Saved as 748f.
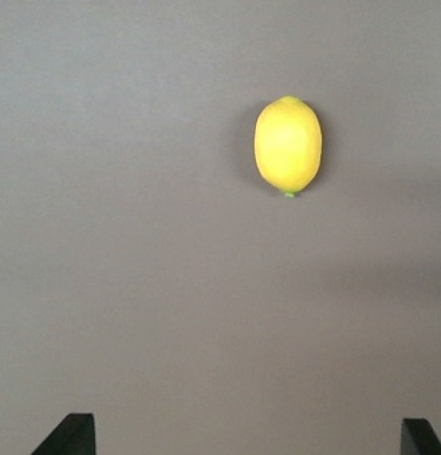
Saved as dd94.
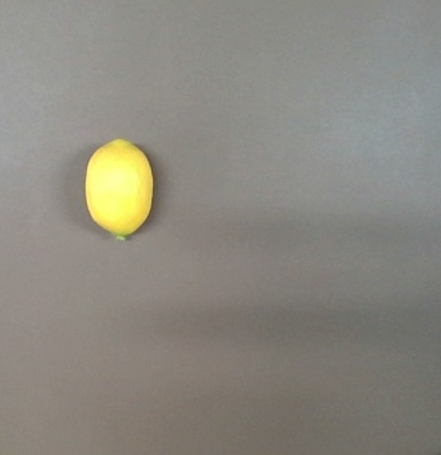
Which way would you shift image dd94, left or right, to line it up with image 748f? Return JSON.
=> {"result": "right"}
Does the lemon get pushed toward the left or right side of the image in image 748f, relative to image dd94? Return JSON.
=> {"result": "right"}
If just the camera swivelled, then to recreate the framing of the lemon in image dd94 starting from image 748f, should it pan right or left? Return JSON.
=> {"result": "right"}
